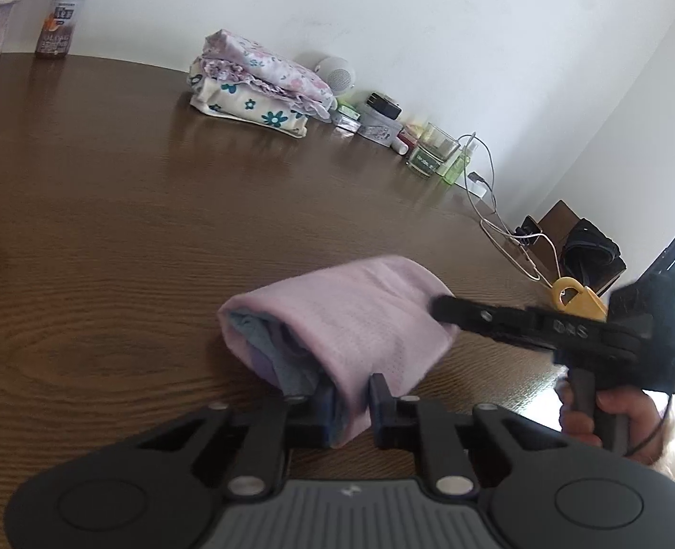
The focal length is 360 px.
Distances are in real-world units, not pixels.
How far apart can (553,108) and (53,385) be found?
4.716ft

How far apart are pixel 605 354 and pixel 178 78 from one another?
64.0cm

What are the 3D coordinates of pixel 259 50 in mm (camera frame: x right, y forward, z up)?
(-105, 391, 296)

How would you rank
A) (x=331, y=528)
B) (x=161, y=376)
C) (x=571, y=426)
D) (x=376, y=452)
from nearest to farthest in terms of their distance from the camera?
(x=331, y=528) < (x=161, y=376) < (x=376, y=452) < (x=571, y=426)

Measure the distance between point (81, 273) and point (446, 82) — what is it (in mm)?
912

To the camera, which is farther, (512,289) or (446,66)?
(446,66)

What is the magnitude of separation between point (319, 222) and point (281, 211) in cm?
4.0

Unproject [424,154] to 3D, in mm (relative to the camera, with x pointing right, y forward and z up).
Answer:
(184, 717, 259)

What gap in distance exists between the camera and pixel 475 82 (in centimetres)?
82.2

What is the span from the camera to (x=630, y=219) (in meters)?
1.141

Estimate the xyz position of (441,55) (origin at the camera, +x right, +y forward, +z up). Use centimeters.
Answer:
(24.7, 72.4, 54.4)

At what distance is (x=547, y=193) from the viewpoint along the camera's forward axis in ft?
4.657

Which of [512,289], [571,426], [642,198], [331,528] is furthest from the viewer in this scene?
[642,198]

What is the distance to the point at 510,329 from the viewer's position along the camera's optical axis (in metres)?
0.200

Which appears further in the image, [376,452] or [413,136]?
[413,136]

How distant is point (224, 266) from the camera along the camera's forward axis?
0.735ft

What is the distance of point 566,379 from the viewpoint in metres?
0.216

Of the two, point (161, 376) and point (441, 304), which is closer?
point (161, 376)

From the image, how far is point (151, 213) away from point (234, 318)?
0.395 ft

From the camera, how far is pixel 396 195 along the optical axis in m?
0.520

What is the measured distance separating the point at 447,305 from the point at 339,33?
0.650 m

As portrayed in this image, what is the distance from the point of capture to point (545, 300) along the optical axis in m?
0.589

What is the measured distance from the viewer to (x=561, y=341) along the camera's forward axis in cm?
17.9
